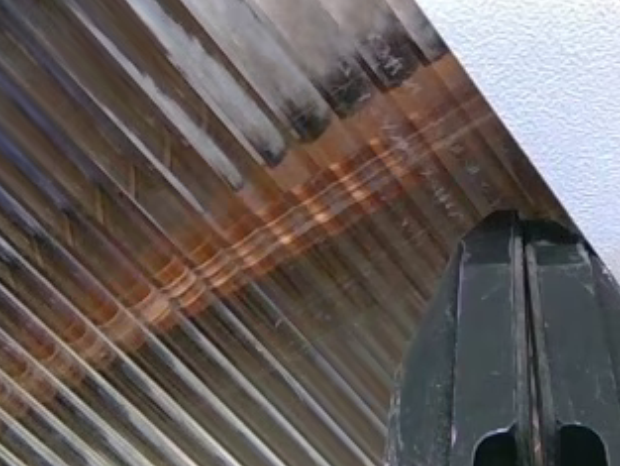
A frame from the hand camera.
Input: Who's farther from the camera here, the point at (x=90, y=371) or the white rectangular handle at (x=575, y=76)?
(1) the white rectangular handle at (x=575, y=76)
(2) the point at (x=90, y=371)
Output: 2
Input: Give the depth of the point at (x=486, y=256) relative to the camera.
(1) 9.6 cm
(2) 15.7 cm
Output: 1
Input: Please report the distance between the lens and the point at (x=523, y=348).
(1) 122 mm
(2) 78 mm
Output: 2
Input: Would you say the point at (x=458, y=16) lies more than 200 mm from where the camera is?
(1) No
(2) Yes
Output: 1
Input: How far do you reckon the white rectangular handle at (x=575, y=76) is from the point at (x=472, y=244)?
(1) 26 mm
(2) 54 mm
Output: 1
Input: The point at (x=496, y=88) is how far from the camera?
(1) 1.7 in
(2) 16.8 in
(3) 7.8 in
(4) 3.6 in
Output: 4
